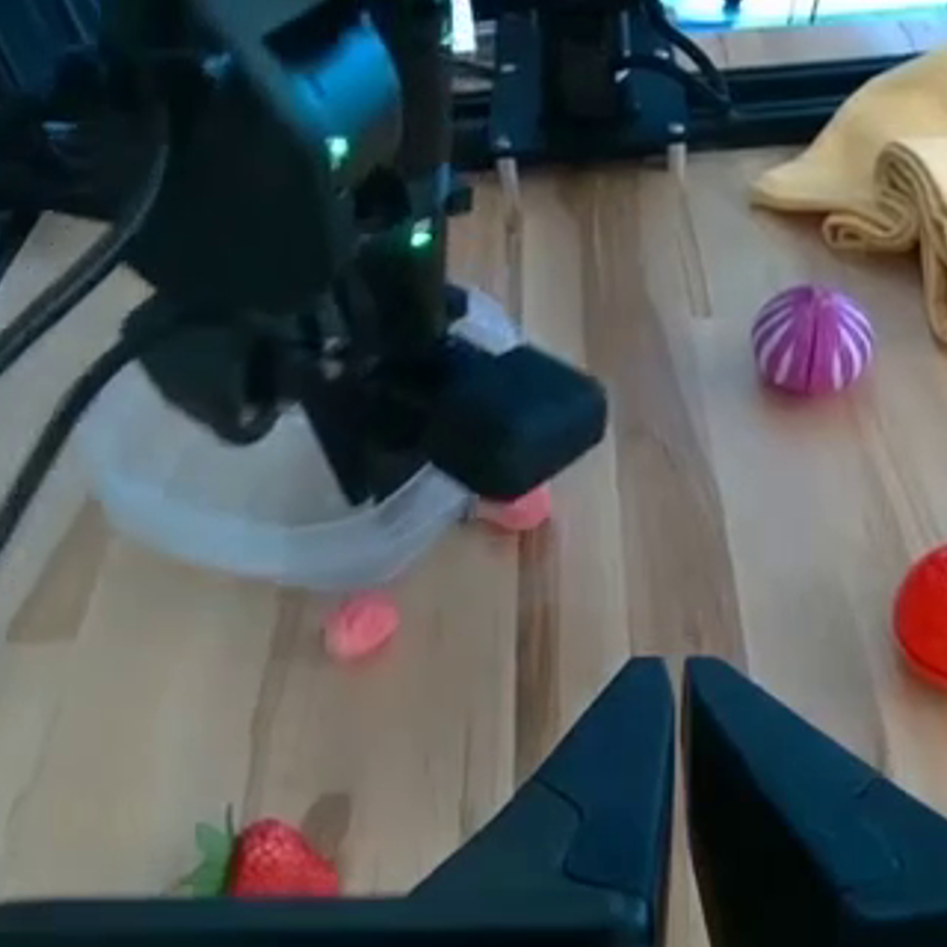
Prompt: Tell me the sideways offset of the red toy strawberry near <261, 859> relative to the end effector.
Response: About 11.5 centimetres to the left, I think.

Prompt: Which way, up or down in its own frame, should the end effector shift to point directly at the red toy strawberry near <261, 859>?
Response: Move down.

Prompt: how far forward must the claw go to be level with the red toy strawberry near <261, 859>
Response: Around 15.0 centimetres forward.

